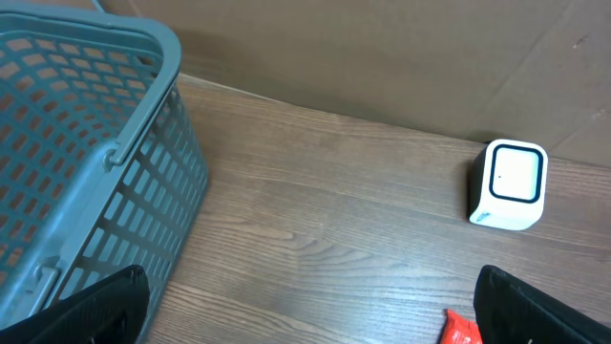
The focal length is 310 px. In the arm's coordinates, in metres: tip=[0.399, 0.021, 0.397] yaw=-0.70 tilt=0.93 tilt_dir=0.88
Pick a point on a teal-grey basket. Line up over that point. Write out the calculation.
Teal-grey basket: pixel (105, 167)
Where the gripper would land: (307, 322)
Error right in the image ~ -0.182 m
Error up in the image ~ 0.116 m
Image right, in the arm's axes = (cos(yaw), sin(yaw)) = (cos(-0.70), sin(-0.70)) = (0.765, -0.644)
Image up, in the arm's axes = (-sin(yaw), cos(yaw)) = (0.644, 0.765)
Move = error right * image right + error up * image up = -0.182 * (0.765, -0.644) + 0.116 * (0.644, 0.765) = (-0.065, 0.206) m
Goal = tip + move = (0.399, 0.021) + (-0.065, 0.206) = (0.334, 0.227) m
Length of the move = sqrt((-0.065)**2 + 0.206**2) = 0.216 m
Lined up to begin with (within 0.02 m)? 0.216 >= 0.02, so no
